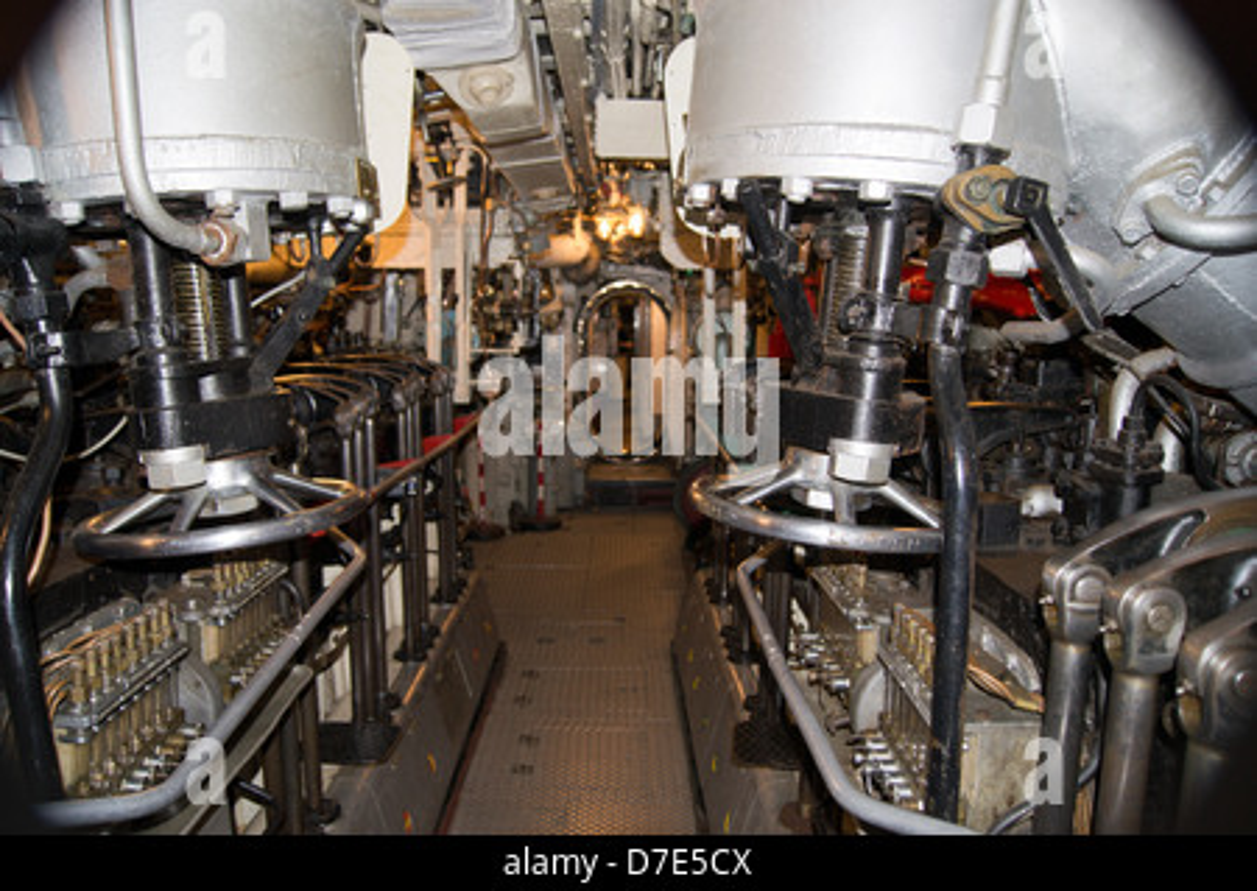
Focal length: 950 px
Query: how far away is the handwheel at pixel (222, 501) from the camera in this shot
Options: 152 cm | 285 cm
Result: 152 cm
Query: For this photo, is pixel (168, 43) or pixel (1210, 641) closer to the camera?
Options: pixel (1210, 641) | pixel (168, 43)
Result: pixel (1210, 641)
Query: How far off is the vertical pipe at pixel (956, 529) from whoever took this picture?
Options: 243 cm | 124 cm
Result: 124 cm
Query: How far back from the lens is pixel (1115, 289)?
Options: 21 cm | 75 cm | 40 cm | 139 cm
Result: 139 cm
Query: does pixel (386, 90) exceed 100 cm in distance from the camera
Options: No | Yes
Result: Yes
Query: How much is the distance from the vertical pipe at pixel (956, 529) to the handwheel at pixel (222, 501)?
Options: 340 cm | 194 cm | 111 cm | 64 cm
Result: 111 cm
